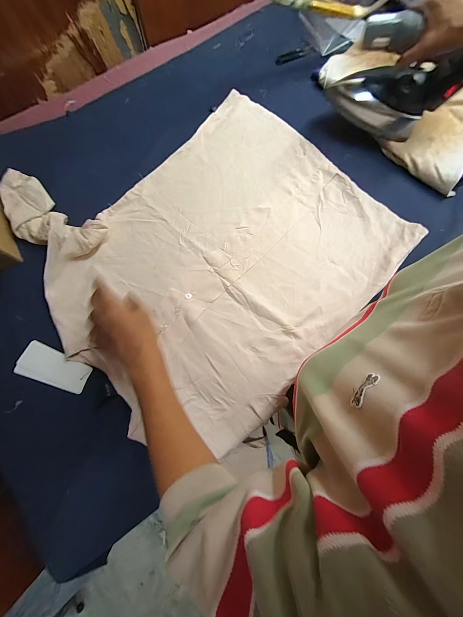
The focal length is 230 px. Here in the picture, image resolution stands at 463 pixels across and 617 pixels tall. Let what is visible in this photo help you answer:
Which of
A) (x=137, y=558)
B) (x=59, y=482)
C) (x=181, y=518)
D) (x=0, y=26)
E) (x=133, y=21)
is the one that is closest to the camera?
(x=181, y=518)

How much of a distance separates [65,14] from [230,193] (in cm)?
45.4

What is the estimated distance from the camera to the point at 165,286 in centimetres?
42.2

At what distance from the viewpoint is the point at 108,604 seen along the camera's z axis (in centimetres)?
98.1

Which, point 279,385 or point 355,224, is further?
point 355,224

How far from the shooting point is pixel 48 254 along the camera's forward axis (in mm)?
409

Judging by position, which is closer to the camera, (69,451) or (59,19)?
(69,451)

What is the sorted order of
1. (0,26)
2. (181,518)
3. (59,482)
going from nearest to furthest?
(181,518) → (59,482) → (0,26)

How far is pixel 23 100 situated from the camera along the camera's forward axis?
488 mm

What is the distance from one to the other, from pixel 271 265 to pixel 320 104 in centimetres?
40.9

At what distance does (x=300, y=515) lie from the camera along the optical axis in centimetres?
14.1

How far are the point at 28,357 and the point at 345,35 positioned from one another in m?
0.991

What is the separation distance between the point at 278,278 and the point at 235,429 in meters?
0.273

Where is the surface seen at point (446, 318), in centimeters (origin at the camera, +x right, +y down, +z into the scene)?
(16.2, 0.8, 17.2)

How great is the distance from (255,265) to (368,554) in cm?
38.4

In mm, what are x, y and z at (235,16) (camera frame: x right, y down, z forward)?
(10, -740, 577)

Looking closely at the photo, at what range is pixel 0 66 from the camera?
1.435 feet

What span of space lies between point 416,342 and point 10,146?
77.3 cm

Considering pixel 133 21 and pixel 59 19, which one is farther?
pixel 133 21

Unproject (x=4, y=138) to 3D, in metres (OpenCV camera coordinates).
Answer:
(-0.470, -0.352, 0.471)

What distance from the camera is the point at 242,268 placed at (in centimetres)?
43.3

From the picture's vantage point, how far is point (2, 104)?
0.473m

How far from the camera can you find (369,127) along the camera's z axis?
0.463 metres
